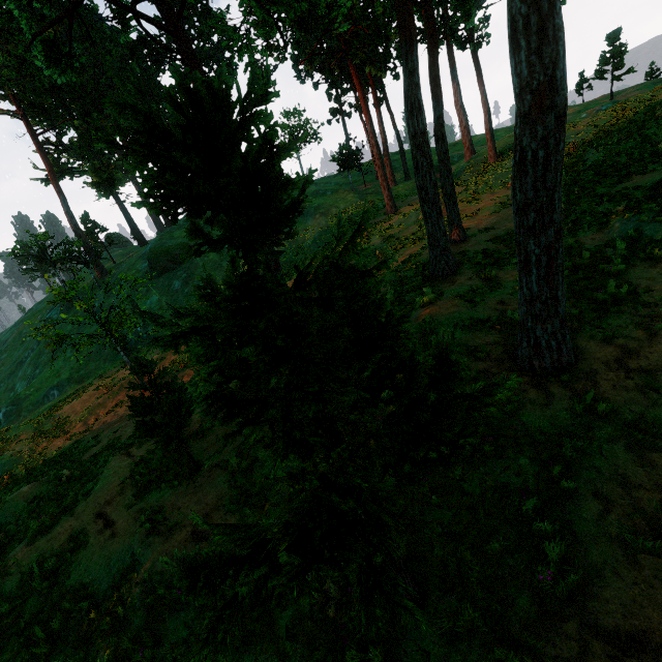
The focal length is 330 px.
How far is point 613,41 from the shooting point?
3319 centimetres

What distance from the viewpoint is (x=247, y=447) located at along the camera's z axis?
9.21m

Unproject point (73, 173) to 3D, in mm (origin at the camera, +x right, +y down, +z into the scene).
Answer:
(-40211, -24677, 51781)

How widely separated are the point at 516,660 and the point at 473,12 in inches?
721

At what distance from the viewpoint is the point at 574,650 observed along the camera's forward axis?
3662 millimetres

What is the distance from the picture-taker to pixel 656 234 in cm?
1011

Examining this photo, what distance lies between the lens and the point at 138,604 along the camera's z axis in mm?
6570

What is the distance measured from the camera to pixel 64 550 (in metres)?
8.54

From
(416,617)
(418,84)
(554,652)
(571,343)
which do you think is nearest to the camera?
(416,617)

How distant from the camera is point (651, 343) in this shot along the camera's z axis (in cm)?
675

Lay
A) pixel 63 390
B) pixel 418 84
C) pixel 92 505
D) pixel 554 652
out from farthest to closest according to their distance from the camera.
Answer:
pixel 63 390 > pixel 418 84 > pixel 92 505 > pixel 554 652

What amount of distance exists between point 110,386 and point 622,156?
3557cm

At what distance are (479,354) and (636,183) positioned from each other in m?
12.8

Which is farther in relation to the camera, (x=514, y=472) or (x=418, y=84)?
(x=418, y=84)

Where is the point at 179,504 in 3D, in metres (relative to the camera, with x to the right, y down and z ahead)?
(-3.82, 4.37, 8.35)

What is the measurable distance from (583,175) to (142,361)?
2246 cm

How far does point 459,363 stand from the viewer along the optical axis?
3.23 metres

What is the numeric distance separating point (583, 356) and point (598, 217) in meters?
9.41

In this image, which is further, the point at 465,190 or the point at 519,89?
the point at 465,190

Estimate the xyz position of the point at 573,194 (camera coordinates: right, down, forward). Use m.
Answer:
(11.89, -6.66, 16.22)

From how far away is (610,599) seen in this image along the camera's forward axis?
3.88 meters

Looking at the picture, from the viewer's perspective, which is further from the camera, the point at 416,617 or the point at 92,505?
the point at 92,505

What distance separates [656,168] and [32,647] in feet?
82.5
